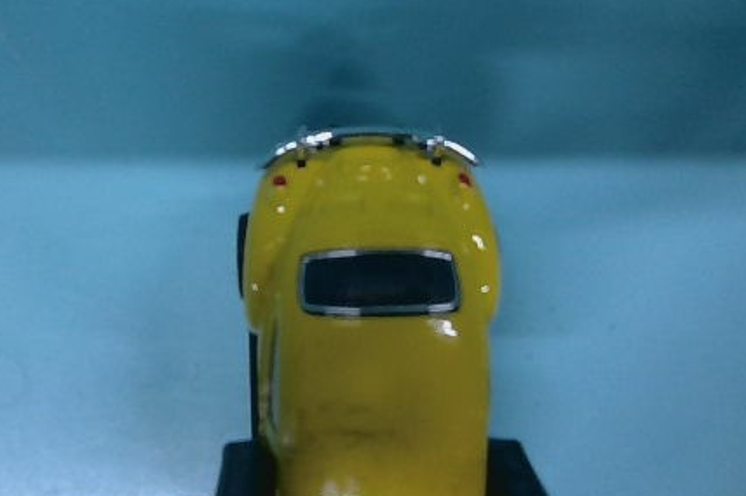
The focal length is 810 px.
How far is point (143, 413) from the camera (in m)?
0.184
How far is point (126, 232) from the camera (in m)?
0.175
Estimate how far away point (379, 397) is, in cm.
13.4
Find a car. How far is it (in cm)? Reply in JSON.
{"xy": [368, 239], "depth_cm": 13.6}
